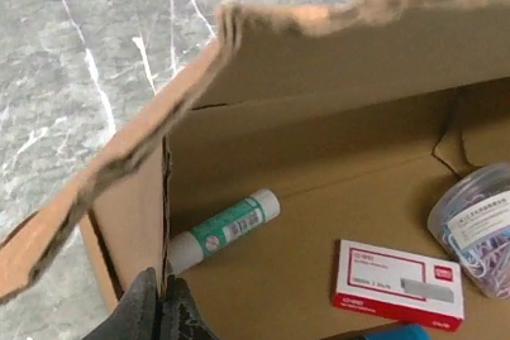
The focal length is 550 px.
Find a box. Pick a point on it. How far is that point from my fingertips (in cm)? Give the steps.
Where the fingertips would meet: at (167, 285), depth ≈ 14.9 cm
Box: at (398, 286), depth ≈ 30.4 cm
Forward = object depth - fingertip depth = 30.4 - 14.9 = 15.5 cm
Right of the fingertips ≈ 12.2 cm
Down from the fingertips ≈ 1.9 cm
Distance = sqrt(forward^2 + right^2 + down^2) = sqrt(15.5^2 + 12.2^2 + 1.9^2) = 19.8 cm
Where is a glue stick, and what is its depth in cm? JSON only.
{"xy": [196, 243], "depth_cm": 31.0}
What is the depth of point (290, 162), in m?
0.33
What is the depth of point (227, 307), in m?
0.31
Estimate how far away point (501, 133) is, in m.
0.32
